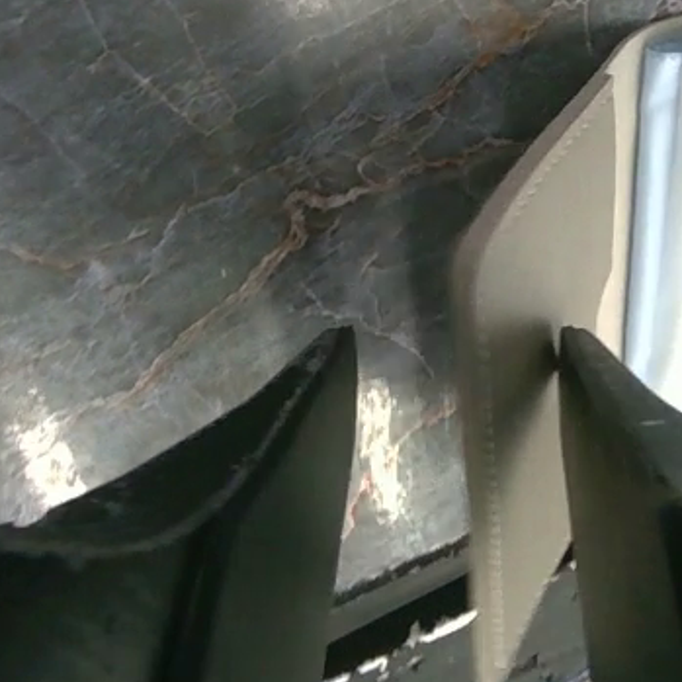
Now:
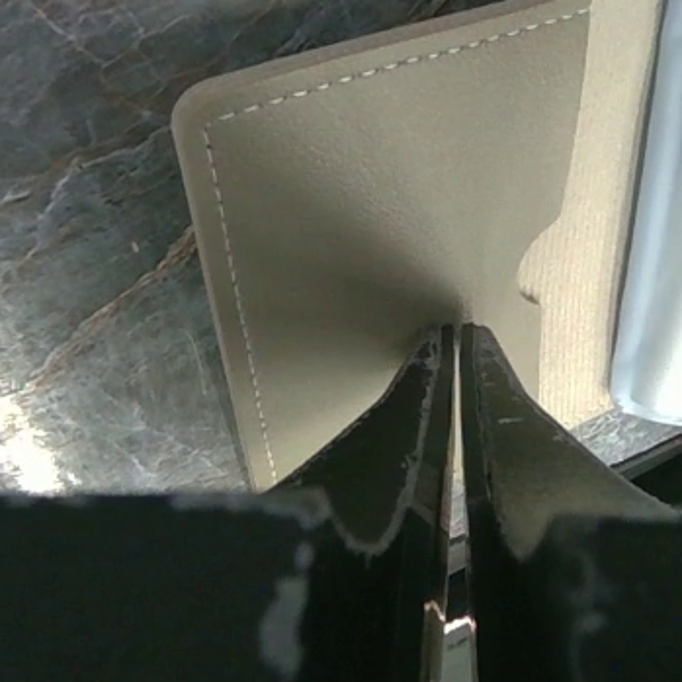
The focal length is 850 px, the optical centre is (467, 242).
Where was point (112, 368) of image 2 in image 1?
[202, 371]
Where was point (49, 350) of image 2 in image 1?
[155, 356]
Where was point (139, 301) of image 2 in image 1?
[225, 317]
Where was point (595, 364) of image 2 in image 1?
hidden
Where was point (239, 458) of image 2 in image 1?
hidden
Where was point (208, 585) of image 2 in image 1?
on the gripper
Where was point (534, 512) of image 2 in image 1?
on the gripper
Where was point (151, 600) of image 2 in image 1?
on the gripper
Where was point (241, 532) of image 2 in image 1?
on the gripper
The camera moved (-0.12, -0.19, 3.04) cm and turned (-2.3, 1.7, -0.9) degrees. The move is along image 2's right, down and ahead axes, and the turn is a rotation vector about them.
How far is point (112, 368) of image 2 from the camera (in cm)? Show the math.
Match in image 1: (202, 371)
Lens distortion: small
Without the rotation = (202, 371) rotated by (2.3, -1.7, 0.9) degrees = (174, 333)
Parallax in x = 174 - 112 = 62 px
Pixels from centre = 174 - 467 = -293 px
Depth = (focal length × move right - pixels from centre × move ahead) / parallax = (850 × (-0.12) - (-293) × 3.04) / 62 = (-102 - (-890.72)) / 62 = 788.72 / 62 = 12.7 cm
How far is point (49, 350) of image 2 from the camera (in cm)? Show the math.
Match in image 1: (155, 356)
Lens distortion: small
Without the rotation = (155, 356) rotated by (2.3, -1.7, 0.9) degrees = (126, 317)
Parallax in x = 126 - 49 = 77 px
Pixels from centre = 126 - 467 = -341 px
Depth = (focal length × move right - pixels from centre × move ahead) / parallax = (850 × (-0.12) - (-341) × 3.04) / 77 = (-102 - (-1036.64)) / 77 = 934.64 / 77 = 12.1 cm
